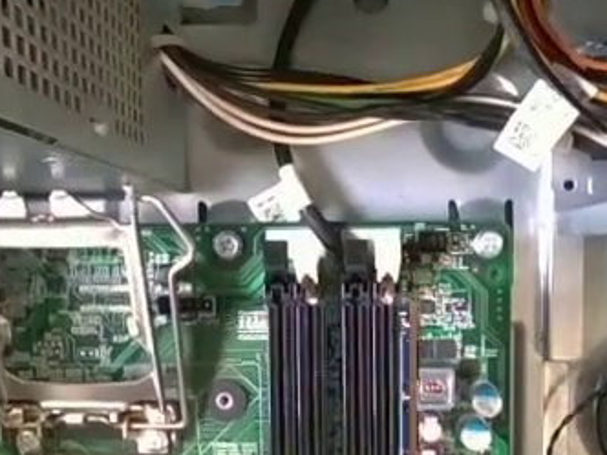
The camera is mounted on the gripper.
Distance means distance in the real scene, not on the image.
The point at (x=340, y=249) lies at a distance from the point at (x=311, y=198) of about 0.026m.
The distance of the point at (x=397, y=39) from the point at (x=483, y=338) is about 0.089m.
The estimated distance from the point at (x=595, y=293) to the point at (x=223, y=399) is 0.113m.
